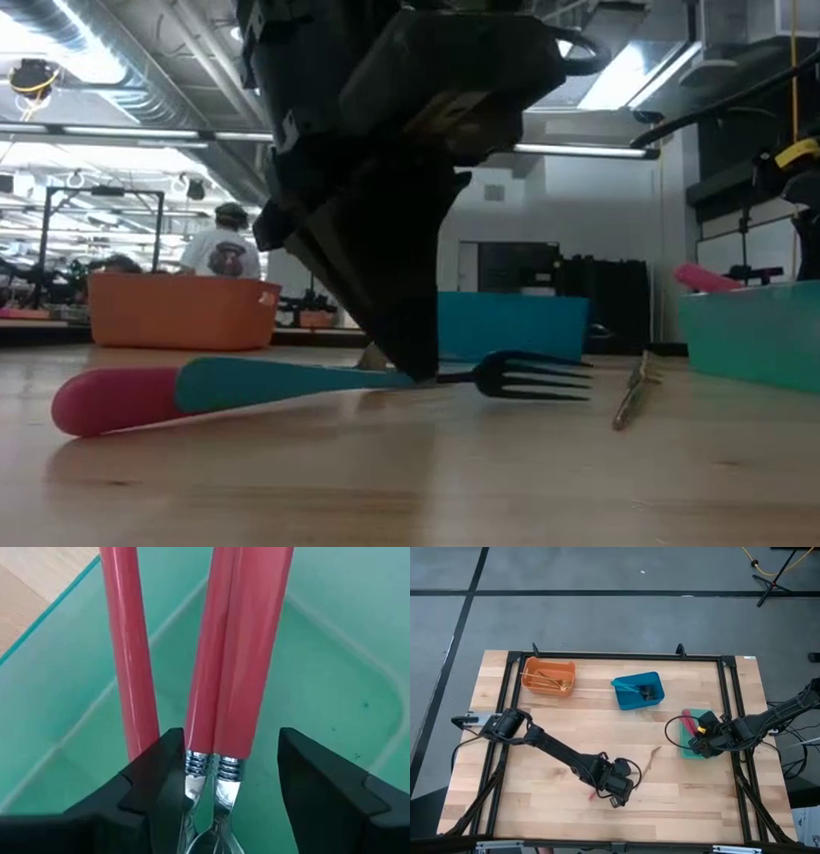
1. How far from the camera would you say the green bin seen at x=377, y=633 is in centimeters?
16.2 centimetres
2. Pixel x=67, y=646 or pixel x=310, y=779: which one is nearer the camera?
pixel x=310, y=779
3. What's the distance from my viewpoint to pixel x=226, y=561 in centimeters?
10.0 centimetres
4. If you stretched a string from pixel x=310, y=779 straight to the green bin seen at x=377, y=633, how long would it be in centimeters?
10.7 centimetres
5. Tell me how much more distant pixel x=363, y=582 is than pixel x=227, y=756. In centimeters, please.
6.0 centimetres
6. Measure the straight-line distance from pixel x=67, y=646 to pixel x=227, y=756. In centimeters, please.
9.9 centimetres
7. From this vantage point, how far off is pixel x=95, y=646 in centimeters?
16.2 centimetres
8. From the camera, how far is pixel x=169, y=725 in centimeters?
15.7 centimetres
